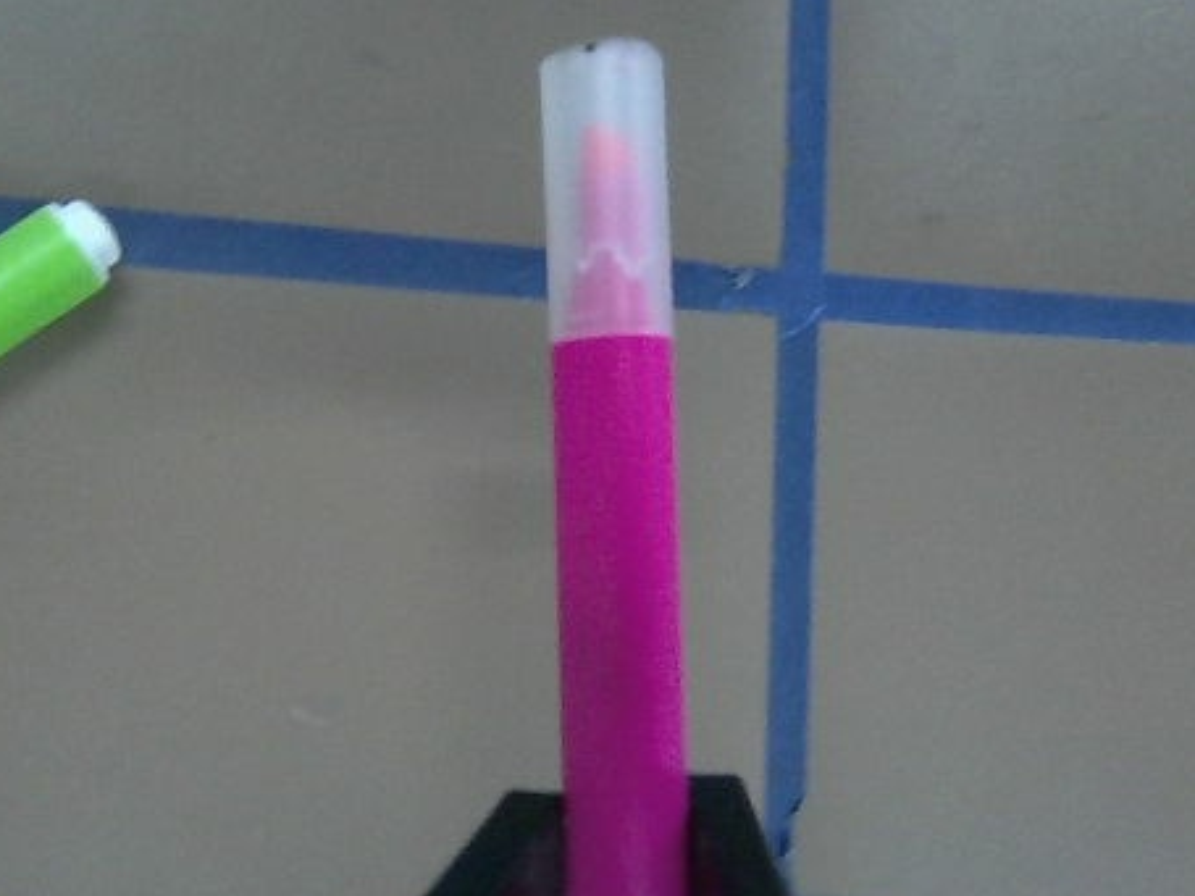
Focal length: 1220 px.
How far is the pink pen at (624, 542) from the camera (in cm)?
15.5
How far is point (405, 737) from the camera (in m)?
0.224
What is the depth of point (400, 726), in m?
0.224
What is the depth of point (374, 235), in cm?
22.4
